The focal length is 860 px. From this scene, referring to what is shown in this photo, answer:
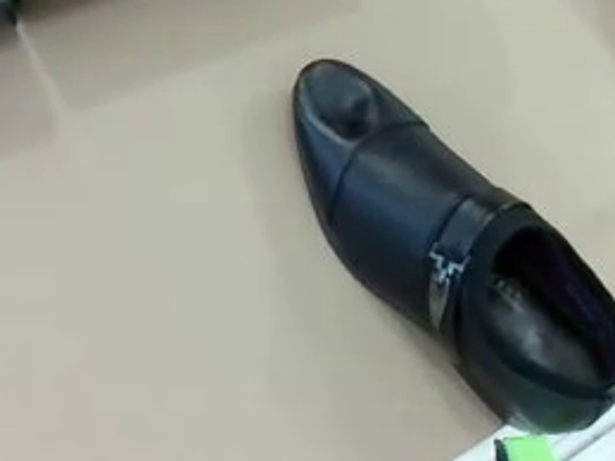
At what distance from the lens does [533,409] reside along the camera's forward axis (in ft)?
1.517

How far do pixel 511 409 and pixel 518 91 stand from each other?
0.768ft

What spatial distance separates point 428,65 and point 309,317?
0.196m

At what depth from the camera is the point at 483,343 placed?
0.456m

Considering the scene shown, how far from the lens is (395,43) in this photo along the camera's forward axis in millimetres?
584

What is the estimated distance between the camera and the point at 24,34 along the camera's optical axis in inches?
20.98

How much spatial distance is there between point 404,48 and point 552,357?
240 millimetres

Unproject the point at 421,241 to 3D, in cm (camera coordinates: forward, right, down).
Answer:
(47.3, 6.3, 0.6)

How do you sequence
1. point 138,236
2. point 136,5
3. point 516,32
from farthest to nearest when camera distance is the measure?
point 516,32
point 136,5
point 138,236

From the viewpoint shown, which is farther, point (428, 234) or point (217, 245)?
point (217, 245)

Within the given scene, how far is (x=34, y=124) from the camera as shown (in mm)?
517

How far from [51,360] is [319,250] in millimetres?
175

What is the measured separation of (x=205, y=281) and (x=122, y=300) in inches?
2.00

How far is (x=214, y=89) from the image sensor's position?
548mm

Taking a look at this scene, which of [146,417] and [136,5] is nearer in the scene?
[146,417]

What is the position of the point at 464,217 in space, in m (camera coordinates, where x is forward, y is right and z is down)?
(0.462, 0.085, -0.007)

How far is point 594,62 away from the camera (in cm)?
61.5

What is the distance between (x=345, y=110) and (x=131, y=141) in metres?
0.134

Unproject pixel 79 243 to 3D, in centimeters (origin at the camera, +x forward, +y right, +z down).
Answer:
(50.2, -13.6, 0.8)

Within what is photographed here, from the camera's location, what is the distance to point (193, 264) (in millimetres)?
513

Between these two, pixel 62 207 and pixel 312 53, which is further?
pixel 312 53

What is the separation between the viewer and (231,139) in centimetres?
54.1

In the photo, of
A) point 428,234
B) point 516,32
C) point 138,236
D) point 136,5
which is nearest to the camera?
point 428,234
